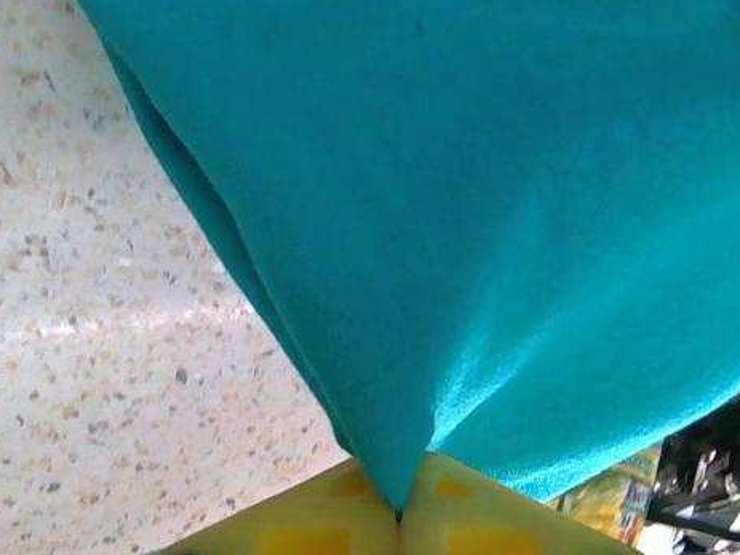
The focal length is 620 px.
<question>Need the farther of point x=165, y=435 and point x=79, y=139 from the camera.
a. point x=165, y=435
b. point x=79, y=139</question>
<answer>a. point x=165, y=435</answer>
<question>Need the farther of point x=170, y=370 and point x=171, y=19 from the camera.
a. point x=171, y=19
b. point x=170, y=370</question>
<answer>b. point x=170, y=370</answer>
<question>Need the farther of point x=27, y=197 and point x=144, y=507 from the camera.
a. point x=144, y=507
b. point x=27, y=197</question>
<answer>a. point x=144, y=507</answer>
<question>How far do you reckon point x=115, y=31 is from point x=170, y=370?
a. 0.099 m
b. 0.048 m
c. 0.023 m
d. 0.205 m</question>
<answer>a. 0.099 m</answer>
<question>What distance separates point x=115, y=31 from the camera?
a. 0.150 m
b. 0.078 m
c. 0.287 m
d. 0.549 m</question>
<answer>a. 0.150 m</answer>
